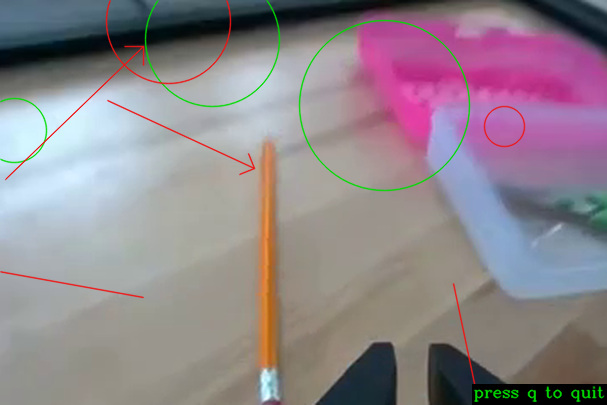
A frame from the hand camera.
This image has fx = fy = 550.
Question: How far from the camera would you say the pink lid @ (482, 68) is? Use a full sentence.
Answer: The pink lid @ (482, 68) has a depth from the camera of 47.3 centimeters.

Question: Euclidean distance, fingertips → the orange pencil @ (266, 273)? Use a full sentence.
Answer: The gap from the gripper tips to the orange pencil @ (266, 273) is around 15.6 centimeters.

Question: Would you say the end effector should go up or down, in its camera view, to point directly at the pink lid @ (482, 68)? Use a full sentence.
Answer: To line up on the pink lid @ (482, 68), the camera view shows the gripper should go up.

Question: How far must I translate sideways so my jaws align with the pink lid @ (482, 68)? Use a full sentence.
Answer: The side offset from the fingertips to the pink lid @ (482, 68) works out to 8.7 centimeters right.

